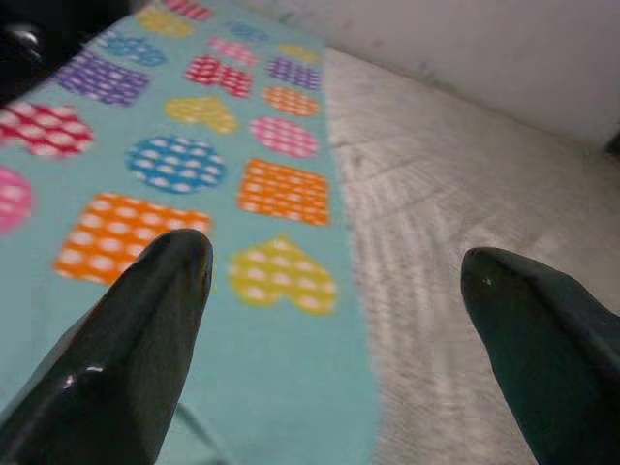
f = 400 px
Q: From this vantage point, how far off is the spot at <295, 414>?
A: 13.5 inches
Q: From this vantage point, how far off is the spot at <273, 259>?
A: 19.0 inches
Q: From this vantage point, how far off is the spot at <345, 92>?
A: 40.3 inches
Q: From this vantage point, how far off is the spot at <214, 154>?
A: 23.9 inches
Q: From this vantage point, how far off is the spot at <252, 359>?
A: 14.6 inches
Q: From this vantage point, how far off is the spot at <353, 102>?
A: 39.0 inches
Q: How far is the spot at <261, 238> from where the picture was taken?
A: 19.8 inches
